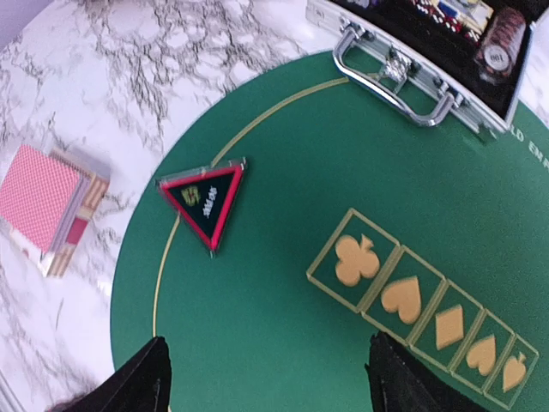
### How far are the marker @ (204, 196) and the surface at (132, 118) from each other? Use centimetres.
10.2

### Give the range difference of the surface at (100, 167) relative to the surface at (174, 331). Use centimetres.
3.5

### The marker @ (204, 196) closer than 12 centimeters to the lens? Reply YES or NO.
NO

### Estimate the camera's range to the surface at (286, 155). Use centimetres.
21.0

